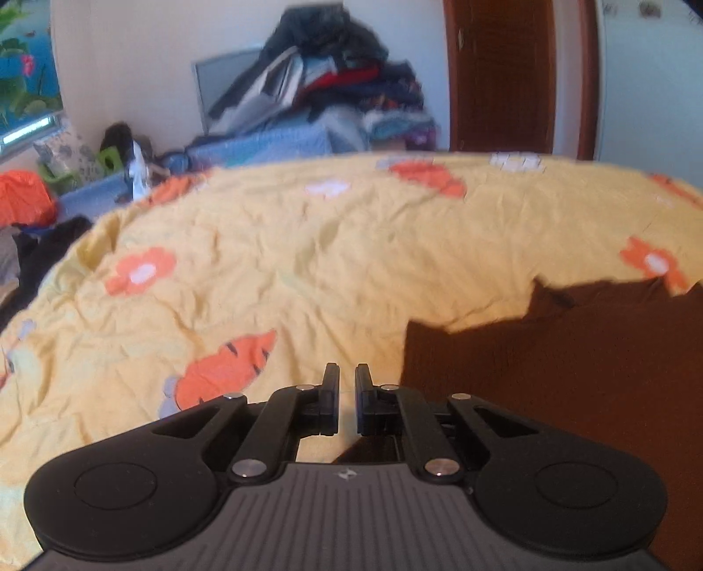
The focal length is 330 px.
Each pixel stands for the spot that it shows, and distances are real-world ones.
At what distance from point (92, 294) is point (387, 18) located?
2308 millimetres

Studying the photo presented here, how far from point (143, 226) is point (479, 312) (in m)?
0.44

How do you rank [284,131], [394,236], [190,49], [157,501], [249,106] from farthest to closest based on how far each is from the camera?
[190,49], [249,106], [284,131], [394,236], [157,501]

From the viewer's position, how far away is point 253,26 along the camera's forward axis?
5.300 feet

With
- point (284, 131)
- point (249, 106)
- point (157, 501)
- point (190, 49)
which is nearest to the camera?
point (157, 501)

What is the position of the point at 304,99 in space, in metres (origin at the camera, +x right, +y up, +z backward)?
(-0.223, 1.050, -1.552)

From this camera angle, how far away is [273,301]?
254 mm

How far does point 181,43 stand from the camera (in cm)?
164.1

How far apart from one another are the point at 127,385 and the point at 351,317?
17.6 cm

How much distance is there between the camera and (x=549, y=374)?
167mm

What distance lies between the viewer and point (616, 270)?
0.794 feet

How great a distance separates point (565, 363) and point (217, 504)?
7.99 inches

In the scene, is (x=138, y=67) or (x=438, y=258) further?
(x=138, y=67)

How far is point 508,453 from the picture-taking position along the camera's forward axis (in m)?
0.06

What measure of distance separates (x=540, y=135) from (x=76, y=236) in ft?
9.17

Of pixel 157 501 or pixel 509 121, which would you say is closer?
pixel 157 501

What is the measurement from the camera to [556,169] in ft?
1.48

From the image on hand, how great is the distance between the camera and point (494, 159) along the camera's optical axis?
1.626ft

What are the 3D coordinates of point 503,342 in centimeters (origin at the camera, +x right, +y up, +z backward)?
(10.0, -3.1, -19.0)

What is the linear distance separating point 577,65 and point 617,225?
2305mm

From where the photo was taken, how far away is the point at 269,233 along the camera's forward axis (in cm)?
34.1

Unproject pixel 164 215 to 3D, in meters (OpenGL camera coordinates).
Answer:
(-0.268, 0.114, -0.424)
